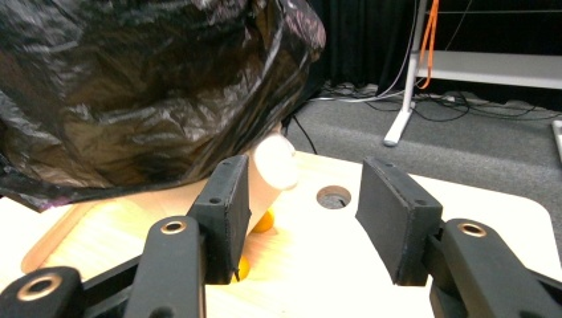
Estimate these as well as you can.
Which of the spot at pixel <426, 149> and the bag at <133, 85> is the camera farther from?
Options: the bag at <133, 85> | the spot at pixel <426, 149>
the spot at pixel <426, 149>
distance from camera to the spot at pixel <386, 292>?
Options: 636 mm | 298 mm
298 mm
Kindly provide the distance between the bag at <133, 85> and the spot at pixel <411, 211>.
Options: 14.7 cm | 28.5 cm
14.7 cm
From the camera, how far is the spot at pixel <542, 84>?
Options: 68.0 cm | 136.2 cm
136.2 cm
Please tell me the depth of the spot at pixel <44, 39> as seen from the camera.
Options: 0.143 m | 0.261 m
0.143 m
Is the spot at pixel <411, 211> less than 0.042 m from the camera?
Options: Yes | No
No
